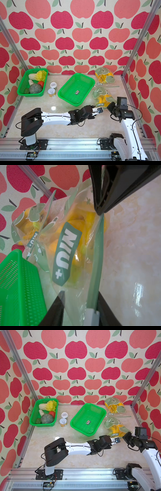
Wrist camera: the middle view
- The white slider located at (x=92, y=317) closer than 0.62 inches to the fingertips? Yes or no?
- no
